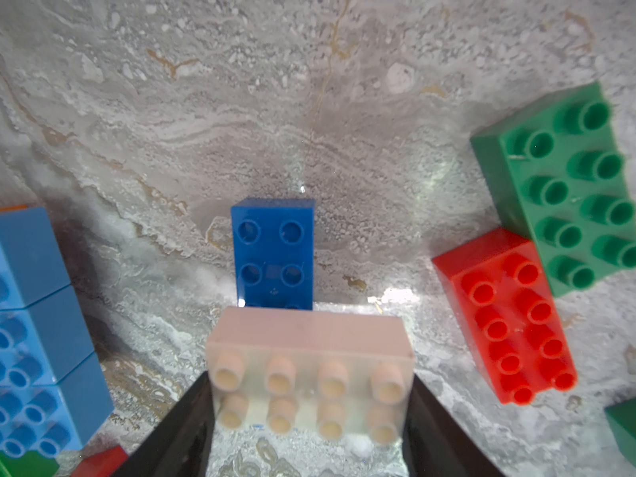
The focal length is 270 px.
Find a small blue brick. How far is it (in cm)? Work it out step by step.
Pixel: (273, 224)
Opposite edges: (234, 252), (313, 254)
Size in pixels = √((313 − 234)² + (254 − 252)²) = 79 px
Physical size ≈ 3.1 cm
Distance from the camera = focal length × physical size ÷ size in pixels = 270 × 3.1 ÷ 79 = 10.6 cm
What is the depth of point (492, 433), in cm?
14.4
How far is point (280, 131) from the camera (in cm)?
11.2
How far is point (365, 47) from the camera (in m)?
0.101
